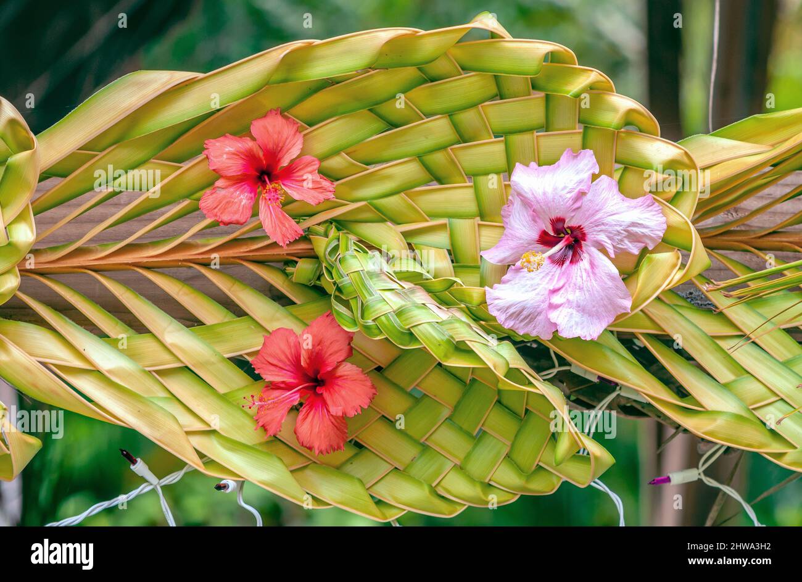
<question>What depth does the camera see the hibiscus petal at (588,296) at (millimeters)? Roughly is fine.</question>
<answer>Close to 653 mm.</answer>
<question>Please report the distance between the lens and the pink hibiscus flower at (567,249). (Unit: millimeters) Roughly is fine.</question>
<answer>About 679 mm.</answer>
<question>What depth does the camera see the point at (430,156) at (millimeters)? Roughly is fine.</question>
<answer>Maybe 722 mm.</answer>
